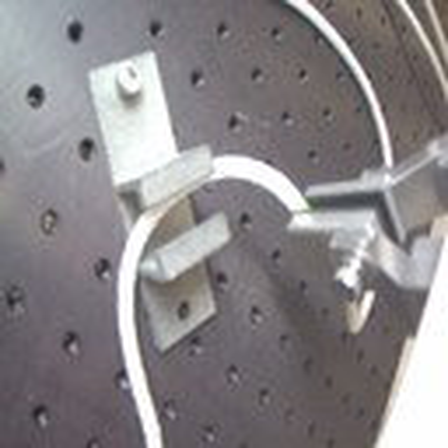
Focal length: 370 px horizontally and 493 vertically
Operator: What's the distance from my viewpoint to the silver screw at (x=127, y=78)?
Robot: 130 mm.
